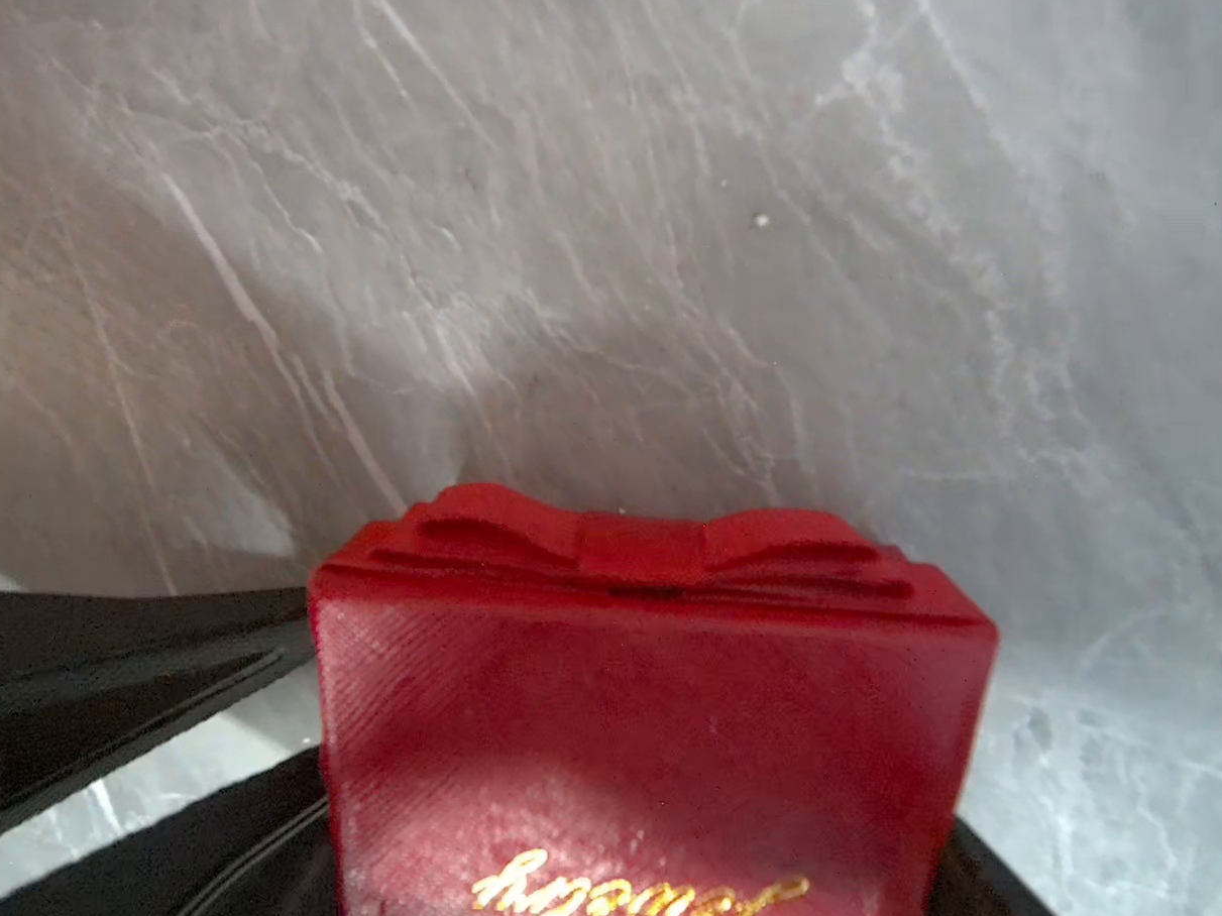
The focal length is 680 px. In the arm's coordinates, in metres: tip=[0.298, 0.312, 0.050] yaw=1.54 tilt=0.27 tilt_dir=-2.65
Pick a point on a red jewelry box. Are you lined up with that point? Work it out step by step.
Red jewelry box: pixel (650, 723)
Where the gripper would land: (637, 854)
Gap right in the image ≈ 0.002 m
Gap up in the image ≈ 0.023 m
Image right, in the arm's axes = (cos(yaw), sin(yaw)) = (cos(1.54), sin(1.54)) = (0.031, 1.000)
Image up, in the arm's axes = (-sin(yaw), cos(yaw)) = (-1.000, 0.031)
Move = gap right × image right + gap up × image up = 0.002 × (0.031, 1.000) + 0.023 × (-1.000, 0.031) = (-0.023, 0.003) m
New position = tip + move = (0.298, 0.312) + (-0.023, 0.003) = (0.275, 0.315) m
Length of the move = √((-0.023)² + 0.003²) = 0.023 m
Lined up (within 0.02 m)? 0.023 ≥ 0.02, so no
